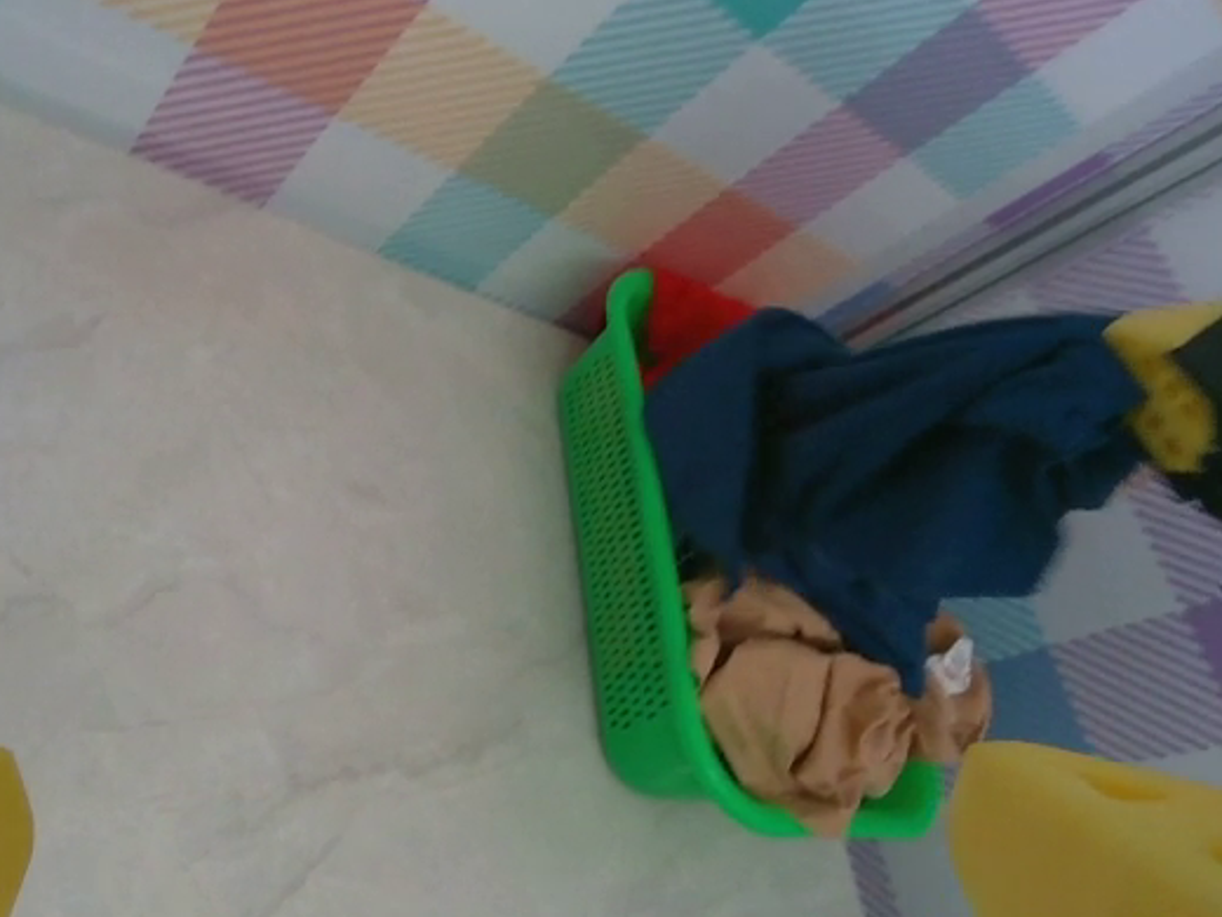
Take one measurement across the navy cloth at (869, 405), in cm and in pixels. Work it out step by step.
Actual size ≈ 19.3 cm
Endpoints: (760, 314), (1052, 559)
Size in the image = √((1052 - 760)² + (559 - 314)²) = 381 px
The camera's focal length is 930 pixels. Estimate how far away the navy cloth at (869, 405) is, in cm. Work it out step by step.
Depth = focal length · actual size / size in the image = 930 · 19.3 / 381 = 47.1 cm
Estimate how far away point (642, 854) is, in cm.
54.7
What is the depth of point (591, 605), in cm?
58.6
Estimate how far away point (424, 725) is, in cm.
48.6
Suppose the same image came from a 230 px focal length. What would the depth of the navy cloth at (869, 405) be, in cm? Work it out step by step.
Depth = focal length · actual size / size in the image = 230 · 19.3 / 381 = 11.7 cm
